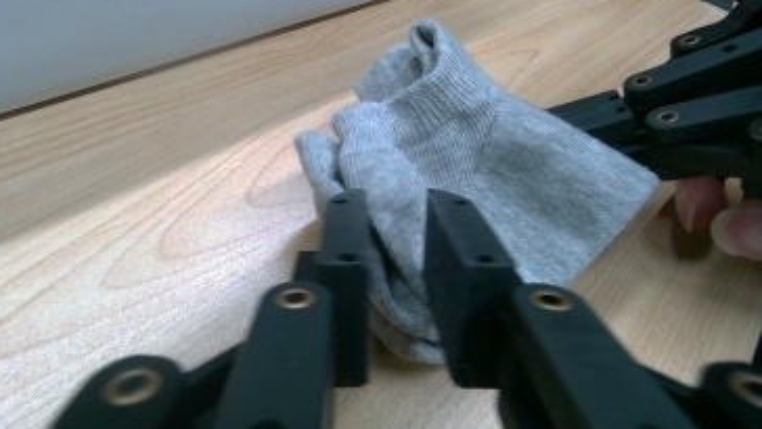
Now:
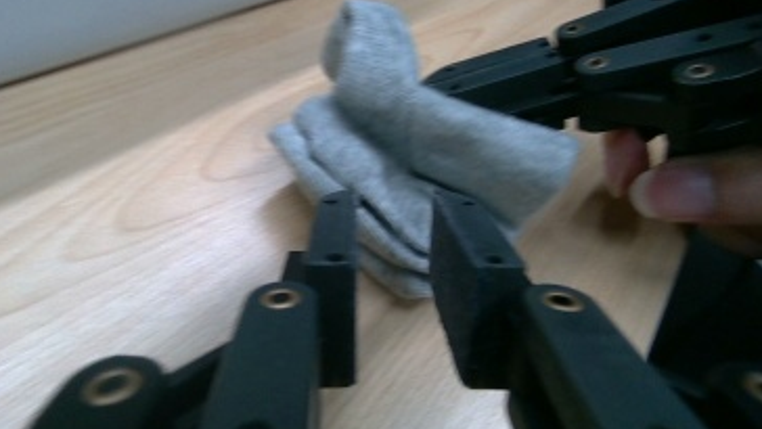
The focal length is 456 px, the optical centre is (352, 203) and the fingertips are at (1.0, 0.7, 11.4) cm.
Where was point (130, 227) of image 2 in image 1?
[172, 254]
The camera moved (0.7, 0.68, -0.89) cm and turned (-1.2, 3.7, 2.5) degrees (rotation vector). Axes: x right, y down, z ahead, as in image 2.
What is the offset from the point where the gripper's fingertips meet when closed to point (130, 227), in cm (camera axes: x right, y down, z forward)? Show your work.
In image 1: (172, 254)
Lens distortion: small
Corrected for the turn = (172, 254) rotated by (1.2, -3.7, -2.5) degrees = (140, 254)
Disparity in y = 254 − 227 = 27 px
Pixels from centre = 254 − 203 = 51 px
Depth = (focal length × move down − pixels from centre × move ahead) ÷ disparity = (456 × 0.68 − 51 × (-0.89)) ÷ 27 = (310.08 − (-45.39)) ÷ 27 = 355.47 ÷ 27 = 13.2 cm
Right of the camera = (x − centre x) × depth ÷ focal length = (130 − 352) × 13.2 ÷ 456 = -6.4 cm
Down from the camera = (y − centre y) × depth ÷ focal length = (227 − 203) × 13.2 ÷ 456 = 0.7 cm
Offset = (right, down, depth) − fingertips = (-6.4, 0.7, 13.2) − (1.0, 0.7, 11.4) = (-7.4, 0.0, 1.8) cm
Between the fingers? no
